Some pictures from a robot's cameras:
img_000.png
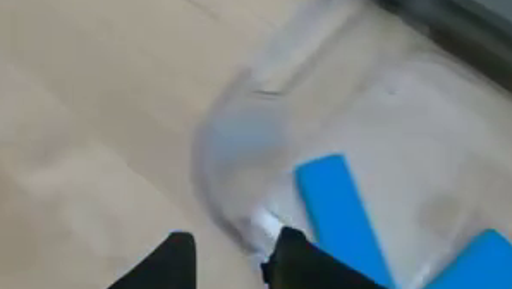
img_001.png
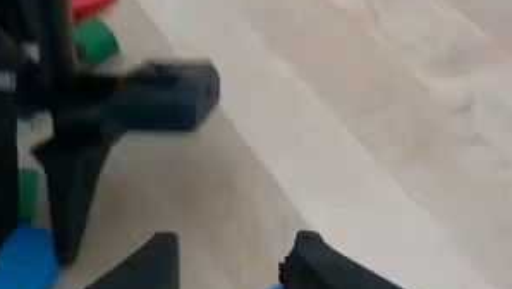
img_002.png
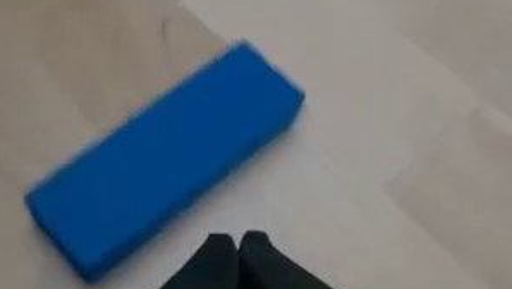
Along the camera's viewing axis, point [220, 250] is 9.5 centimetres out.
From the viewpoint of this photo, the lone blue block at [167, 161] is 13.3 centimetres away.
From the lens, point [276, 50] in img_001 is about 32.6 centimetres away.
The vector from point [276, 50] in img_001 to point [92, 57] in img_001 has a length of 11.0 centimetres.
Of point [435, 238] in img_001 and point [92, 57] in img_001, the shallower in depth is point [435, 238] in img_001.
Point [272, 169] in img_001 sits 28.7 centimetres from the camera.
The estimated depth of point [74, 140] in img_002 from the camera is 14.6 centimetres.
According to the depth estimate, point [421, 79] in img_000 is 30.3 centimetres from the camera.
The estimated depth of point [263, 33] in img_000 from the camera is 31.7 centimetres.
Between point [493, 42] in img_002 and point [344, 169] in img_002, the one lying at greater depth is point [493, 42] in img_002.
